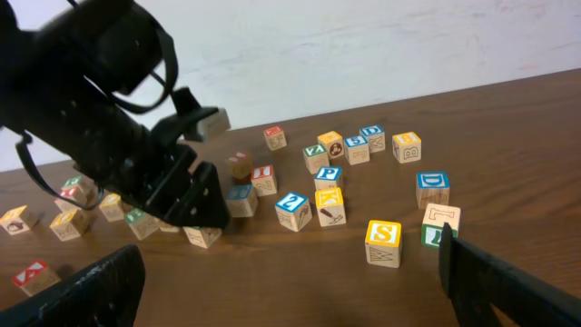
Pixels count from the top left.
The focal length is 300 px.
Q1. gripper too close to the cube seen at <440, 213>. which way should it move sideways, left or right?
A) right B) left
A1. B

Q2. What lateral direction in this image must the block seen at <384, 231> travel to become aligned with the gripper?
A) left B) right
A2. A

